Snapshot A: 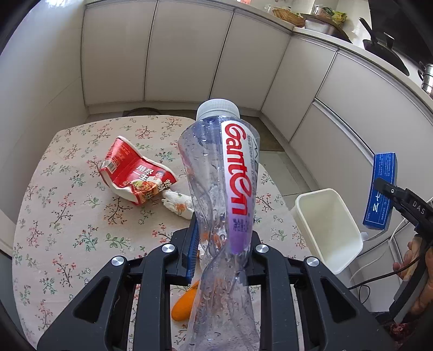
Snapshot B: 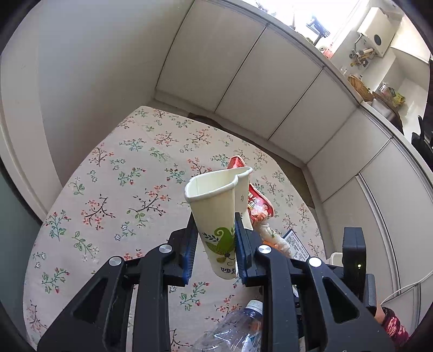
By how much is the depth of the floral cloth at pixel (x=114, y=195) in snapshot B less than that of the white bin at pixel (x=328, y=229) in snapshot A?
22.5 cm
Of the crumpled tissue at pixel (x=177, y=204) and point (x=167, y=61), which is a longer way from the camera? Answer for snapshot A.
point (x=167, y=61)
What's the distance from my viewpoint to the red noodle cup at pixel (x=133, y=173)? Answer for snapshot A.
26.7 cm
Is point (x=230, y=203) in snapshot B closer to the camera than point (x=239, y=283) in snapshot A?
no
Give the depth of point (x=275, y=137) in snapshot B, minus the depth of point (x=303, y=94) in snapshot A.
31.9 cm
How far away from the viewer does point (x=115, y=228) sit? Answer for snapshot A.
22.7 cm
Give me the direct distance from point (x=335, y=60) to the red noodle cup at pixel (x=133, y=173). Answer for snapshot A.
92.7 cm
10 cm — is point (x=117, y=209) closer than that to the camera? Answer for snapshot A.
no
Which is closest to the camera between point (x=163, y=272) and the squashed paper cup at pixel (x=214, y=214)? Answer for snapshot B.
point (x=163, y=272)
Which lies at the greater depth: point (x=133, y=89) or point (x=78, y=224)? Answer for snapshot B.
point (x=133, y=89)
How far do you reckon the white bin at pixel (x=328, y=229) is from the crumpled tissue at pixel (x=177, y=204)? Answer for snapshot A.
50.1 cm
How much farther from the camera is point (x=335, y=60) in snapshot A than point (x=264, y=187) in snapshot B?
8.5 cm
